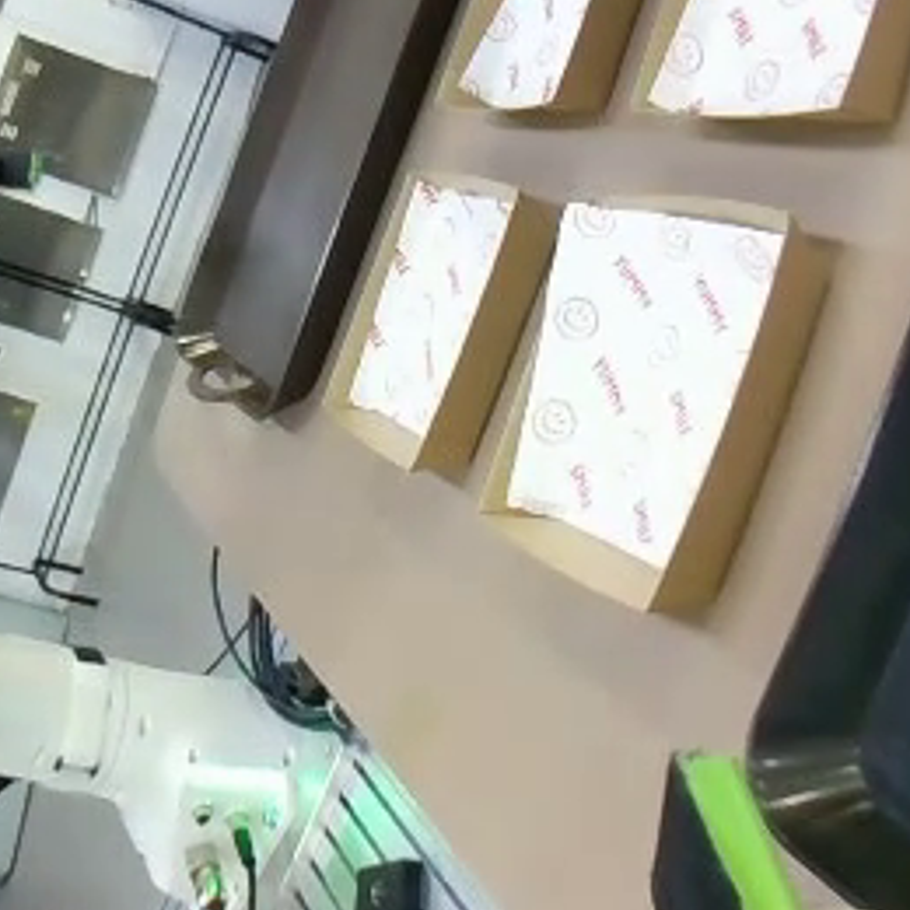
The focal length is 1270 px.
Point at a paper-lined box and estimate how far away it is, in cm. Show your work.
Position in the image: (449, 292)
Edge pixels: (387, 456), (492, 182)
Size in pixels = √((492 - 387)² + (456 - 182)²) = 293 px
True size ≈ 14.8 cm
Distance from the camera = focal length · true size / size in pixels = 1270 · 14.8 / 293 = 64.2 cm
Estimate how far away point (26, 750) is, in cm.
92.3
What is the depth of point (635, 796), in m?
0.43
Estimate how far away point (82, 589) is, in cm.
439.1
